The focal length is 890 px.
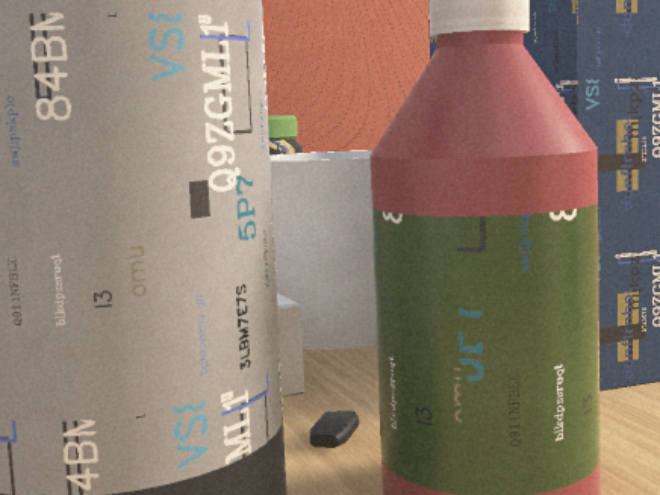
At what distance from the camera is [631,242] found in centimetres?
37.6

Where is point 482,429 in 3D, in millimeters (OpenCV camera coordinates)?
(43, 51, 250)

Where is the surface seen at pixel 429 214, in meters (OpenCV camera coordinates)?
(0.028, -0.009, 0.247)

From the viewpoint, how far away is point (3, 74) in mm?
195

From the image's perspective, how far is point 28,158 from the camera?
197mm

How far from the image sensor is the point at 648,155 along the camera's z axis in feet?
1.223

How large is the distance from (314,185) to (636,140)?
0.539 feet

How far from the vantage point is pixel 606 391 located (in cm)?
38.2

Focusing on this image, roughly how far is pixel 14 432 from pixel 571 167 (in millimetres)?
158

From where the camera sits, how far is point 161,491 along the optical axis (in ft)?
0.698

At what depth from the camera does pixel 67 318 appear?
0.203 meters

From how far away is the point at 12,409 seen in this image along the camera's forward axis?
0.683ft

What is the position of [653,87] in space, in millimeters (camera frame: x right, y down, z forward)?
(137, -68, 369)

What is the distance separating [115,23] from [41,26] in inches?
0.61

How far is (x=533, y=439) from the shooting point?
25.1 centimetres

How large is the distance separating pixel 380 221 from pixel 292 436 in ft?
0.399

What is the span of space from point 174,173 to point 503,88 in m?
0.099
